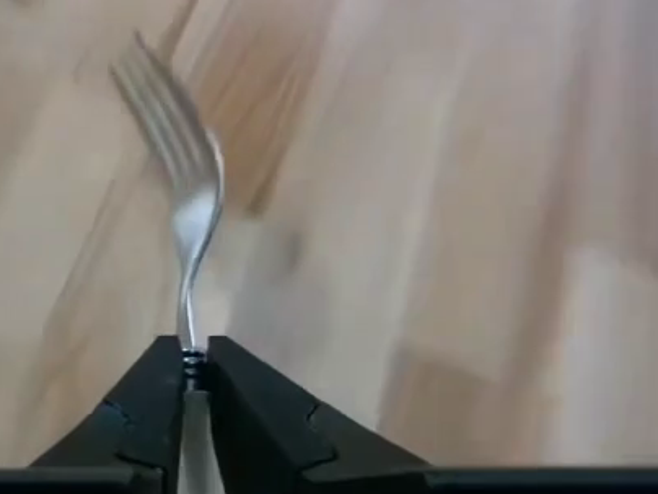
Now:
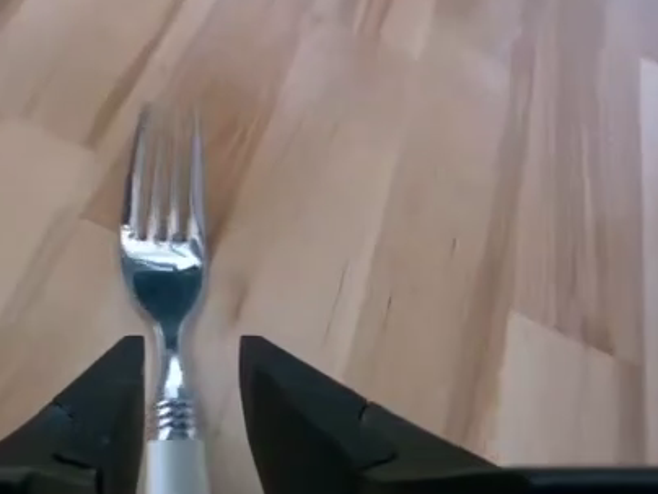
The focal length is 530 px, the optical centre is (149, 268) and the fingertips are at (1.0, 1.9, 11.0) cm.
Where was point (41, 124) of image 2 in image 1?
[91, 87]
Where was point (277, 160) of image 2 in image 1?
[327, 107]
